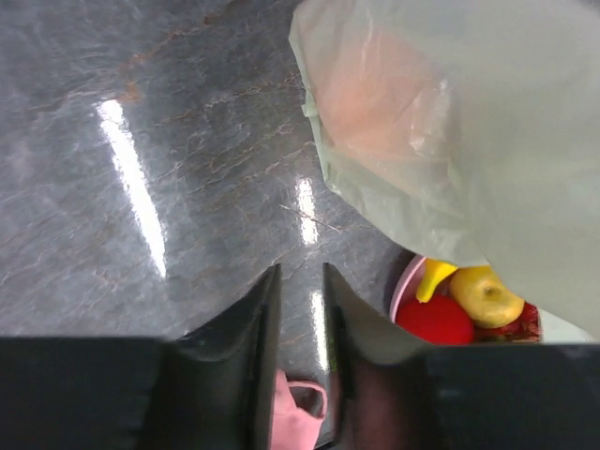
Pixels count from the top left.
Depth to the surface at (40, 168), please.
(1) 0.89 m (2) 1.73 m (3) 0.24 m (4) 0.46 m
3
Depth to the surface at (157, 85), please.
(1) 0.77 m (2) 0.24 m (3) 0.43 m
2
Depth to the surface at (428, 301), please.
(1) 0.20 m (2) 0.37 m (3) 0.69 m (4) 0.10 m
2
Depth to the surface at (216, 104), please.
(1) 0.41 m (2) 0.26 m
2
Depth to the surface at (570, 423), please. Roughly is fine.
0.03 m.
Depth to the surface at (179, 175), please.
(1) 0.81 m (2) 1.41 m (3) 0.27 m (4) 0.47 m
3
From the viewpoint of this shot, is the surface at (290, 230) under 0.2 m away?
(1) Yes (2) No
2
